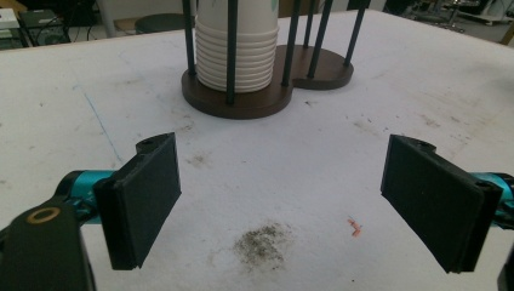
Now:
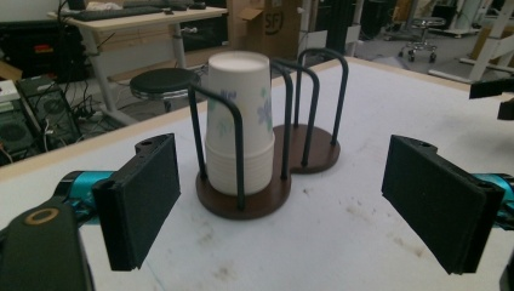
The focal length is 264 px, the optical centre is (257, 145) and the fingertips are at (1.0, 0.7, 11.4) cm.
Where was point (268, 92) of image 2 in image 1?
out of view
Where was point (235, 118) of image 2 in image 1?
out of view
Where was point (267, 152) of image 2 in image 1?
[267, 38]
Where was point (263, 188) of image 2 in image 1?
[259, 89]
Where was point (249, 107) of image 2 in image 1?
out of view
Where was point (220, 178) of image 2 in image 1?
[207, 68]
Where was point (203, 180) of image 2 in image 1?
[191, 77]
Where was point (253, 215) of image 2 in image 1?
[243, 112]
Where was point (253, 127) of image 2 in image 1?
[252, 3]
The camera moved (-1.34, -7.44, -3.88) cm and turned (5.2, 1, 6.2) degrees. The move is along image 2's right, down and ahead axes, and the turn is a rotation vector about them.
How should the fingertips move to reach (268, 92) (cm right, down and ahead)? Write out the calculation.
In image 1: out of view, so can't triangulate
Depth ≈ 23.4 cm
Right of the camera = (x − centre x) × depth / focal length = (268 − 257) × 23.4 / 264 = 1.0 cm
Down from the camera = (y − centre y) × depth / focal length = (92 − 145) × 23.4 / 264 = -4.7 cm
From the fingertips = (right, down, depth) − fingertips = (1.0, -4.7, 23.4) − (1.0, 0.7, 11.4) = (0.0, -5.4, 12.0) cm
Between the fingers? no
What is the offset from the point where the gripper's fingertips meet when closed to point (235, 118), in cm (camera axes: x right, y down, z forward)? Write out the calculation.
In image 1: out of view, so can't triangulate
Depth ≈ 20.0 cm
Right of the camera = (x − centre x) × depth / focal length = (235 − 257) × 20.0 / 264 = -1.7 cm
Down from the camera = (y − centre y) × depth / focal length = (118 − 145) × 20.0 / 264 = -2.0 cm
From the fingertips = (right, down, depth) − fingertips = (-1.7, -2.0, 20.0) − (1.0, 0.7, 11.4) = (-2.7, -2.7, 8.6) cm
Between the fingers? no
